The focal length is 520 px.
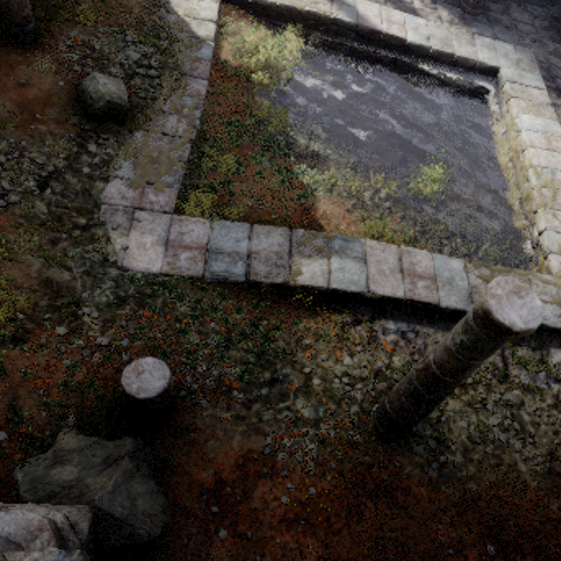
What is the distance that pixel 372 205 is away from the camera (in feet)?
35.9

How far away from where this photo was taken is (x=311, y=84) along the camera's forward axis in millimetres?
13111

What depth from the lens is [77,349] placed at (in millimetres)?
7767

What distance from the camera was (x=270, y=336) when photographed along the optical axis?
841 centimetres

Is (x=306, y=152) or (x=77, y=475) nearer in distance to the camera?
(x=77, y=475)

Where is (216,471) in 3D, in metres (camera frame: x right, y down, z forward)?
(-0.81, 2.56, 6.97)

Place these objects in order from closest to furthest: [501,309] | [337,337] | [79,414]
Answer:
[501,309], [79,414], [337,337]

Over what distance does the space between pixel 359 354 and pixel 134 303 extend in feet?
11.7

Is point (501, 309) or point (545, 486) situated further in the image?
point (545, 486)

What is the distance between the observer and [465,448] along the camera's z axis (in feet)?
25.5

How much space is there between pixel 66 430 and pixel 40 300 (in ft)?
6.86

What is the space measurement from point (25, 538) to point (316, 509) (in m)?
3.47

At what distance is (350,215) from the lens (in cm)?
1063

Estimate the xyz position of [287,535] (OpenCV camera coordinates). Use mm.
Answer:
(107, 3312, 6587)

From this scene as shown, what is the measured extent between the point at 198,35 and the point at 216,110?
7.16 ft

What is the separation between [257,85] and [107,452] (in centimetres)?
878

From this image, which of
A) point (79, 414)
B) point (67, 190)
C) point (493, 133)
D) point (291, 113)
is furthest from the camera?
point (493, 133)

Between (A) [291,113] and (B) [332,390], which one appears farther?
(A) [291,113]

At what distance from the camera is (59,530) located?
5180 mm

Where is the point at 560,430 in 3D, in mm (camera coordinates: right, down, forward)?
(4856, 2605, 8252)

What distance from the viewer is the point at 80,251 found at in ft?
28.7

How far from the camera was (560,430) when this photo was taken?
8252mm

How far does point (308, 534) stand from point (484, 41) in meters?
13.9
